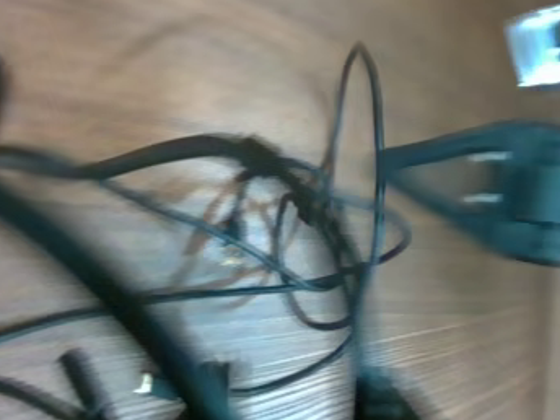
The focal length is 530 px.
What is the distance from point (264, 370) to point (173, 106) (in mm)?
214

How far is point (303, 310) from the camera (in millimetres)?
446

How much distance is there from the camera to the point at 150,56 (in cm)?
33.4

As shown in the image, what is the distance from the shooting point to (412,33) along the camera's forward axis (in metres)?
0.534

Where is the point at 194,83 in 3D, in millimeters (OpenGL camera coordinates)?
(-57, 85, -358)

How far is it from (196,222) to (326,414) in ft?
0.753

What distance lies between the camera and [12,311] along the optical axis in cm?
28.9

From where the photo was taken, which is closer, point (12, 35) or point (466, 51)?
point (12, 35)

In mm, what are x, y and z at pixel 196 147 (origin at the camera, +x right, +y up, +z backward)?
(-56, 43, -362)

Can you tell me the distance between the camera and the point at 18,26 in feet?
0.922

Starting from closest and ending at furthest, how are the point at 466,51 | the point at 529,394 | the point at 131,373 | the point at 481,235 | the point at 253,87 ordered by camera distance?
the point at 481,235, the point at 131,373, the point at 253,87, the point at 466,51, the point at 529,394

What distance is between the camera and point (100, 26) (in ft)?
1.019

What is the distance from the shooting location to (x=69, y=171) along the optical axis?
30.5 cm

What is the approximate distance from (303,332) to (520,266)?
0.463 metres

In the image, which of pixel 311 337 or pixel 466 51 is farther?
pixel 466 51

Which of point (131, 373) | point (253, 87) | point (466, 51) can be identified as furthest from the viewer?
point (466, 51)

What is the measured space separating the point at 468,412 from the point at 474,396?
0.080 ft

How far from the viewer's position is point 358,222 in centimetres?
49.0

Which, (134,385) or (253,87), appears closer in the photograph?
(134,385)

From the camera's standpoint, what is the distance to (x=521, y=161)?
0.243 m

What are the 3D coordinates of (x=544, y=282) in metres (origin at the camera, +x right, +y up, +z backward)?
(0.434, -0.119, -0.840)
